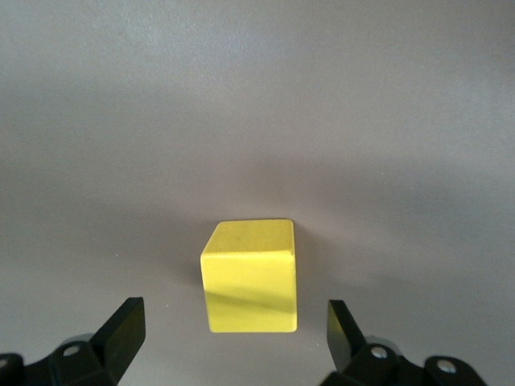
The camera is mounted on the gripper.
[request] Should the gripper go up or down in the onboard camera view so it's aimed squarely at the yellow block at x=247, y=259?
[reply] up
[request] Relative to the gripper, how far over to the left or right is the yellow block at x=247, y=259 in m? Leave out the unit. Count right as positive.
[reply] +0.005
